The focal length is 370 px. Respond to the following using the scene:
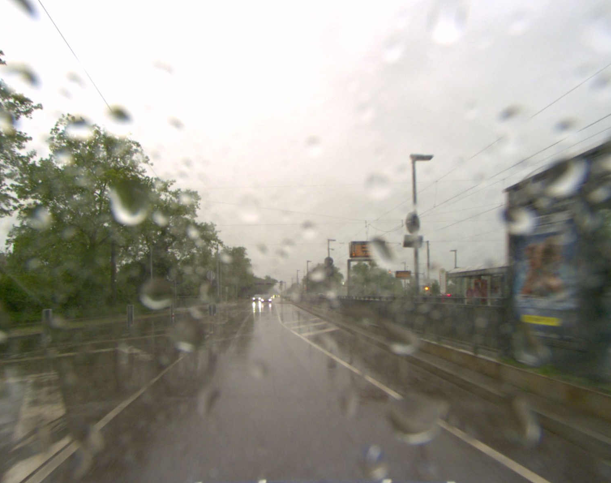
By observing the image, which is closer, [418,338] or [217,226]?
[418,338]

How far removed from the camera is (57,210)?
22.2 meters

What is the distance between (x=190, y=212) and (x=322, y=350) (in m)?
32.6

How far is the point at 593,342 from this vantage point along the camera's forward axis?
169 inches

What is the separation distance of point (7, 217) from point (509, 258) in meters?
21.1

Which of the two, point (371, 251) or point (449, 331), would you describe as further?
point (371, 251)

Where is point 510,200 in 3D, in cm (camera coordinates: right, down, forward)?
(285, -54, 580)

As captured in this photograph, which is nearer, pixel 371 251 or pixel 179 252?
pixel 371 251

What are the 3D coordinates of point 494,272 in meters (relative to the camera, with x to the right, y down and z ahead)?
(11.37, 2.08, 24.32)

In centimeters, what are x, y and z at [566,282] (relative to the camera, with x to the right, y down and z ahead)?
(305, 52, 477)

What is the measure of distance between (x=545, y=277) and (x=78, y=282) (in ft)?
97.8

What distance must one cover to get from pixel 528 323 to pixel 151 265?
127ft

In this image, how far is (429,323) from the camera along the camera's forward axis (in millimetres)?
8405

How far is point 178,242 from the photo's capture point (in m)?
43.7

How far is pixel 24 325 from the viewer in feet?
65.8

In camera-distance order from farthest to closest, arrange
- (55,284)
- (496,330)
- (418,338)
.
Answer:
(55,284) > (418,338) > (496,330)

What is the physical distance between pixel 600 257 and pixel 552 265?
1.77ft

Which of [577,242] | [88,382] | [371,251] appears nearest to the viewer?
[577,242]

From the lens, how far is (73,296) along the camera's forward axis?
24274 millimetres

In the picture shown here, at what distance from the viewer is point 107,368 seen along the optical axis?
796cm

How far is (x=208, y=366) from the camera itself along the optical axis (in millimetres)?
8249

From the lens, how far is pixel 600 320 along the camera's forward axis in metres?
4.38

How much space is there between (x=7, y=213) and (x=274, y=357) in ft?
54.0
